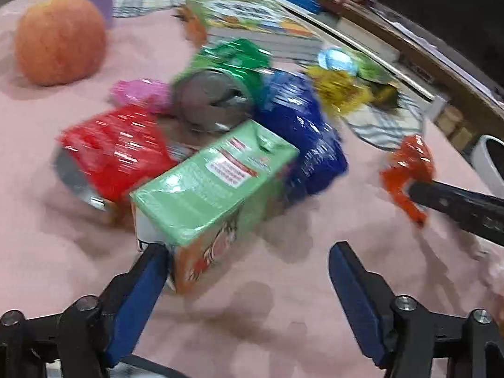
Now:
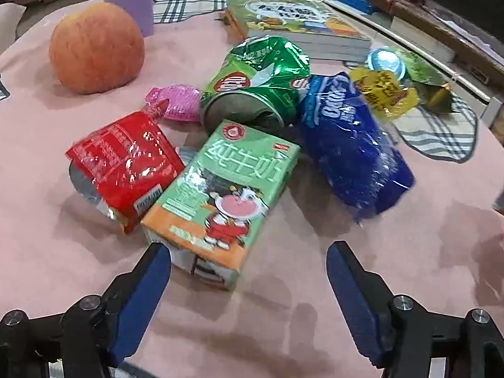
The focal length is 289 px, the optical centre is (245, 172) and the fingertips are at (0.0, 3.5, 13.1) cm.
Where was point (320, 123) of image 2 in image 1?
[285, 119]
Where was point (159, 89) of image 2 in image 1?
[126, 82]
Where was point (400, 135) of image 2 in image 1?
[350, 128]
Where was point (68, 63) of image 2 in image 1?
[36, 54]
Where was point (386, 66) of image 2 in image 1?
[340, 65]
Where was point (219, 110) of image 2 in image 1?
[191, 104]
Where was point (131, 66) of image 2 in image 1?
[95, 59]
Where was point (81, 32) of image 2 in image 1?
[51, 23]
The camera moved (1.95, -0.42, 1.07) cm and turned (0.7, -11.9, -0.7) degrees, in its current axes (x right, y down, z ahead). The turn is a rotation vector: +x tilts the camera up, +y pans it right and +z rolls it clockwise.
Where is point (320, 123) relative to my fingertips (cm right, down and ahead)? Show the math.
In image 1: (285, 119)
Lens distortion: small
With the camera's turn undone = (285, 119) rotated by (-0.7, 11.9, 0.7) degrees = (349, 121)
Disparity in x = 349 - 320 = 29 px
Pixels from centre = 349 - 245 = 104 px
Depth = (focal length × move right - pixels from centre × move ahead) / disparity = (289 × 1.95 - 104 × 1.07) / 29 = (563.55 - 111.28) / 29 = 452.27 / 29 = 15.6 cm
Right of the camera ≈ 4.2 cm
Down from the camera ≈ -2.7 cm
From the fingertips = (right, down, depth) - fingertips = (4.2, -2.7, 15.6) - (0.0, 3.5, 13.1) = (4.2, -6.2, 2.5) cm
Between the fingers? no
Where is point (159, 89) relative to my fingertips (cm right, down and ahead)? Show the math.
In image 1: (126, 82)
Lens distortion: too large to triangulate
Estimated depth ≈ 22.1 cm
Right of the camera ≈ -7.0 cm
Down from the camera ≈ -6.7 cm
From the fingertips = (right, down, depth) - fingertips = (-7.0, -6.7, 22.1) - (0.0, 3.5, 13.1) = (-7.0, -10.2, 9.0) cm
Between the fingers? no
